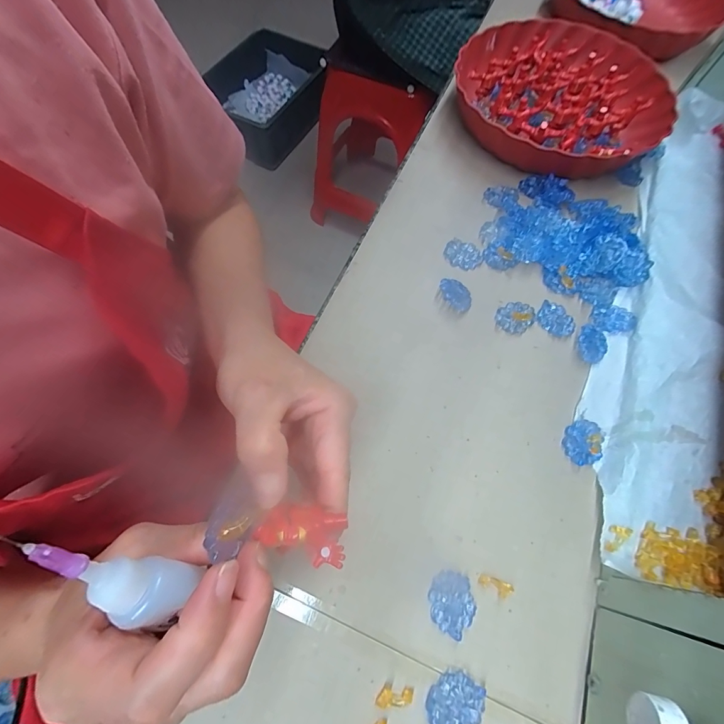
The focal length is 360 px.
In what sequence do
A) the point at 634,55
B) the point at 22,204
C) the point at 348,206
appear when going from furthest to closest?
the point at 348,206
the point at 634,55
the point at 22,204

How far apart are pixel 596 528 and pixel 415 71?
920 mm

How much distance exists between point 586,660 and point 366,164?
1.60 metres

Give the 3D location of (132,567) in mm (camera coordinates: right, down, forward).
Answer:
(-85, 76, 134)

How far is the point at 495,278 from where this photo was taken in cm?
36.4

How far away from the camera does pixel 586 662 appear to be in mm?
243

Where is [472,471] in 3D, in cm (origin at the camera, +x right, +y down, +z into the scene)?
(8.8, 8.7, 29.1)

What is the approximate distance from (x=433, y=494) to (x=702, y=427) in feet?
0.73

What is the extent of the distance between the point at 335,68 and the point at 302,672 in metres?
1.16

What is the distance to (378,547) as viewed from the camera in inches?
10.58

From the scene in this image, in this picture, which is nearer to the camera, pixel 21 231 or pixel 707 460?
pixel 21 231

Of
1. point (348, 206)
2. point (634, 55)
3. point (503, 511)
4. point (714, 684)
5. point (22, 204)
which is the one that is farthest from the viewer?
point (348, 206)

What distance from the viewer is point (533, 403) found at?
318mm

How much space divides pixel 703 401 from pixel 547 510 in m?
0.16

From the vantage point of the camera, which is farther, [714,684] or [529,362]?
[529,362]

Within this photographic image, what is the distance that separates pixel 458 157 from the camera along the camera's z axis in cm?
45.0

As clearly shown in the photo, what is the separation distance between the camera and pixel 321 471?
0.592 feet

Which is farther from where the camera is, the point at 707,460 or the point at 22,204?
the point at 707,460

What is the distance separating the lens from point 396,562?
0.870ft

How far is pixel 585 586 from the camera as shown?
26.3 centimetres

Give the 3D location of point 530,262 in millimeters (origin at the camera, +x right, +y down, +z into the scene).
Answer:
(168, -100, 365)

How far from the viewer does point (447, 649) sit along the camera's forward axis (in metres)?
0.24

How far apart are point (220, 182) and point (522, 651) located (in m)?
0.41
